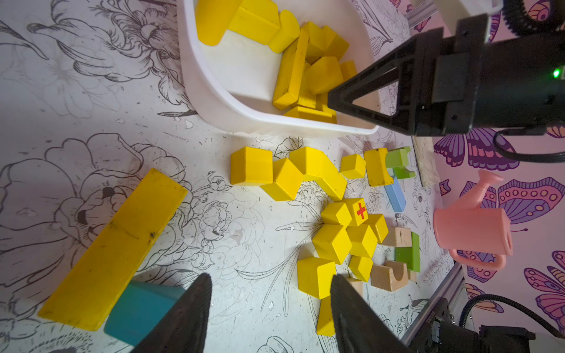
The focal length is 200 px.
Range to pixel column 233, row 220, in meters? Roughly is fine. Approximately 0.19 meters.
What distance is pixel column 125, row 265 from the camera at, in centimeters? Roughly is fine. Somewhere near 12 centimeters.
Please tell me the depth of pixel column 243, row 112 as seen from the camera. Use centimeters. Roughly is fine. It's roughly 13 centimeters from the lens.
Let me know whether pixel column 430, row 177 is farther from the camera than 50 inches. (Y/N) N
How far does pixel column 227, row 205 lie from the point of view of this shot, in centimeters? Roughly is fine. About 18 centimeters.
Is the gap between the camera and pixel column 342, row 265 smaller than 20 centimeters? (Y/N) N
